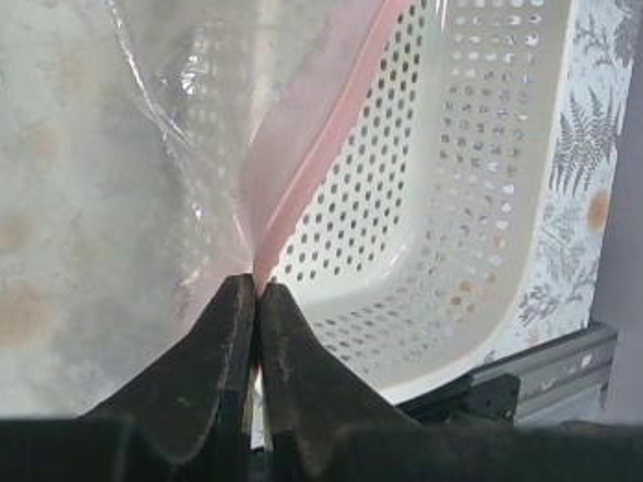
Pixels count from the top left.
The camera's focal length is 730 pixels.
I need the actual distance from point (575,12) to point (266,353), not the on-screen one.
~40.2 centimeters
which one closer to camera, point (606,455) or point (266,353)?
Point (606,455)
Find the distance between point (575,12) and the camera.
~44.0 centimeters
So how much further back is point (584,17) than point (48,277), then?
~28.7 centimeters
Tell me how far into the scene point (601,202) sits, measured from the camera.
~72.3 centimeters
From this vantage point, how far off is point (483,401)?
~63.2 centimeters
